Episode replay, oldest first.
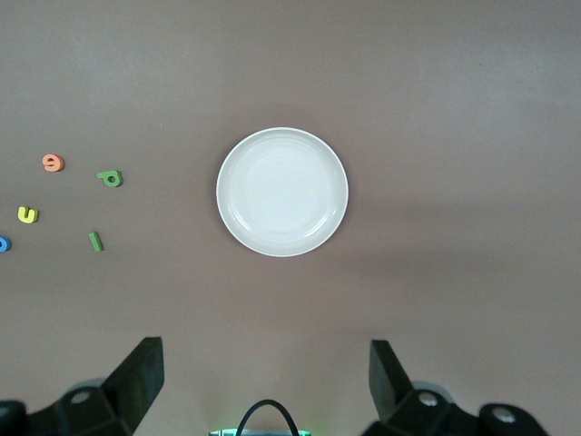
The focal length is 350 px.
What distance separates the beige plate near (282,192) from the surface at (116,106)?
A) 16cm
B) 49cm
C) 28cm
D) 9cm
C
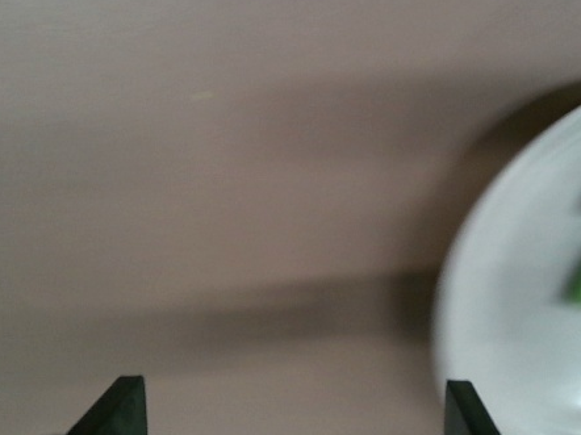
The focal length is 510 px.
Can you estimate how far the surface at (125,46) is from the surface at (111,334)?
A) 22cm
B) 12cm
B
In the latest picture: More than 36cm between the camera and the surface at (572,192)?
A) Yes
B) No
B
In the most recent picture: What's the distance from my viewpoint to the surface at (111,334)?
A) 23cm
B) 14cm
A
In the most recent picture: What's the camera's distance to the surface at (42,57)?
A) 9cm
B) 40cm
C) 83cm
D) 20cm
D
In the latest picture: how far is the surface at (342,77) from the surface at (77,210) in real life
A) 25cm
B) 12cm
B
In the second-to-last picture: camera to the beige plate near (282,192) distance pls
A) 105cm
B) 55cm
B
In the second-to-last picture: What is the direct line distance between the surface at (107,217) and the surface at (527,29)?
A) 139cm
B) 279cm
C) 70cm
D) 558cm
C
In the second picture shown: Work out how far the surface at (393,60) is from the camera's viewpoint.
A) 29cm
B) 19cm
B
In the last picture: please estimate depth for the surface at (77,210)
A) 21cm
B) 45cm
A
